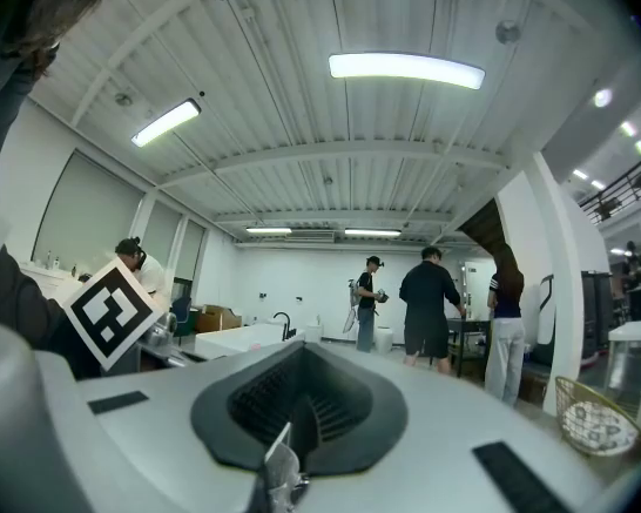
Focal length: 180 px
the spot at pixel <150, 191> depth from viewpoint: 237.4 centimetres
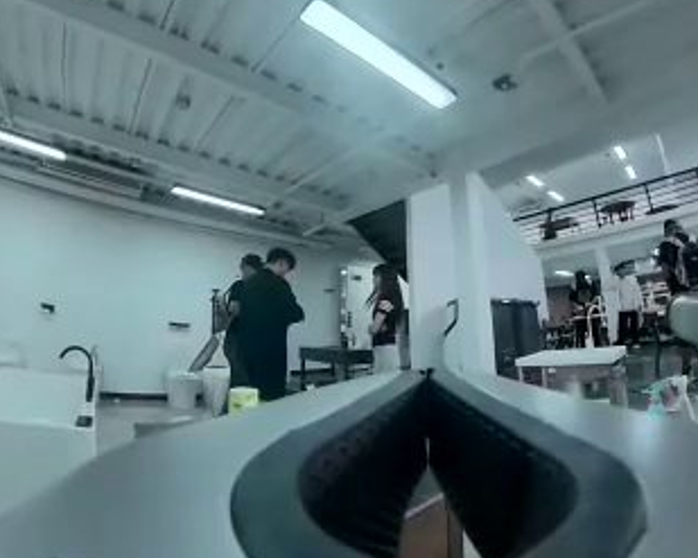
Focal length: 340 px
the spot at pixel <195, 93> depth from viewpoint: 255.3 centimetres
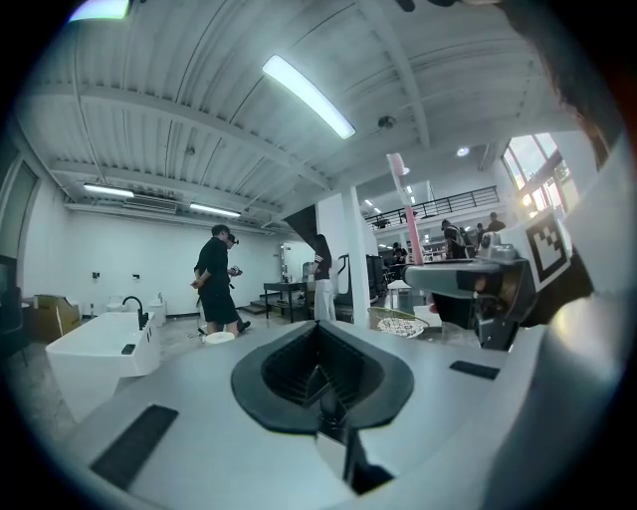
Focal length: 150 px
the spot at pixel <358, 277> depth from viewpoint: 231.9 centimetres
